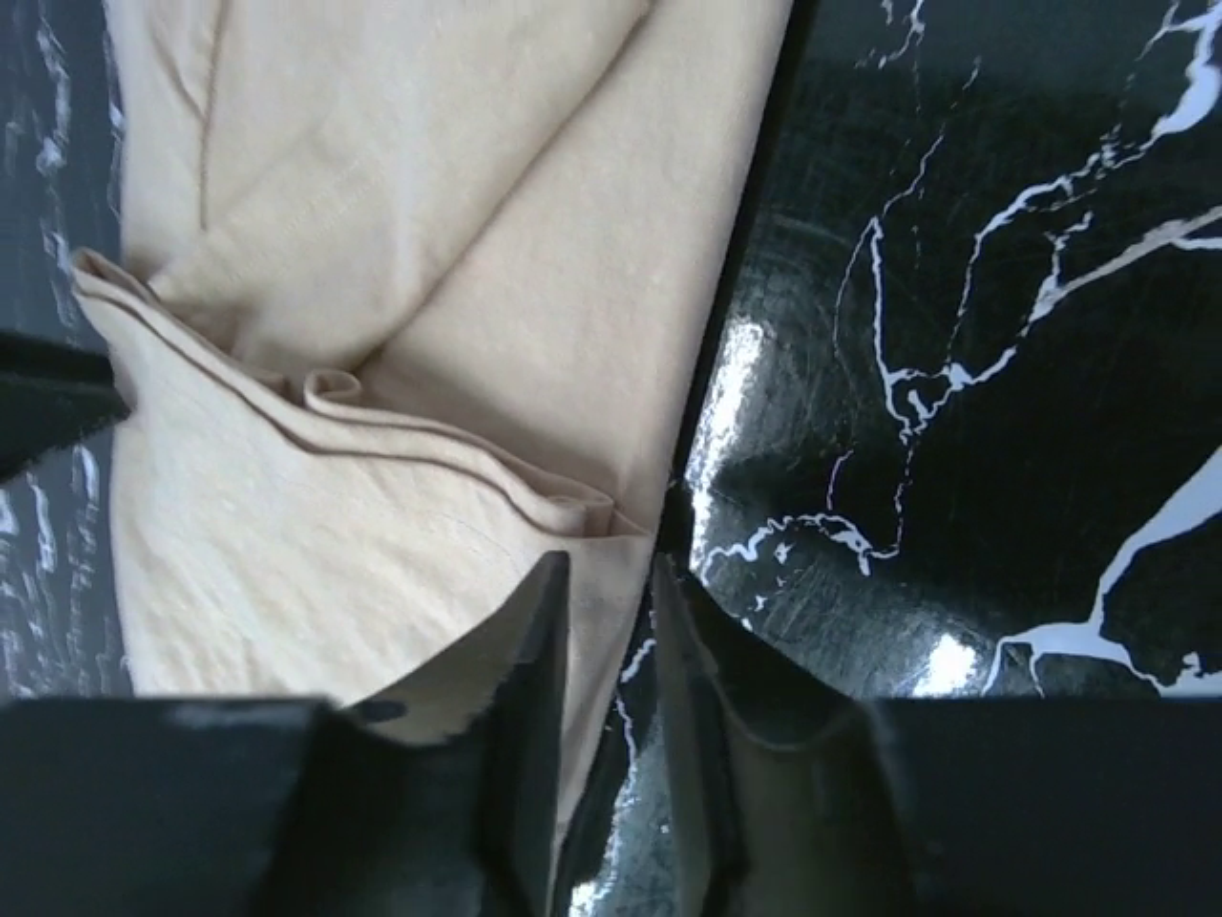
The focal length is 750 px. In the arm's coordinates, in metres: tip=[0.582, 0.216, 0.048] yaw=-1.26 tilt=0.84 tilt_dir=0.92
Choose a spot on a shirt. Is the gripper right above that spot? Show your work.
Shirt: at (382, 440)
Spot straight below the gripper: (682, 525)
Error right in the image ~ -0.071 m
Error up in the image ~ 0.019 m
Image right, in the arm's axes = (cos(yaw), sin(yaw)) = (cos(-1.26), sin(-1.26)) = (0.306, -0.952)
Image up, in the arm's axes = (-sin(yaw), cos(yaw)) = (0.952, 0.306)
Move = error right * image right + error up * image up = -0.071 * (0.306, -0.952) + 0.019 * (0.952, 0.306) = (-0.004, 0.073) m
Target = tip + move = (0.582, 0.216) + (-0.004, 0.073) = (0.578, 0.289) m
Distance to move = sqrt((-0.004)**2 + 0.073**2) = 0.073 m
Lined up (within 0.02 m)? 0.073 >= 0.02, so no
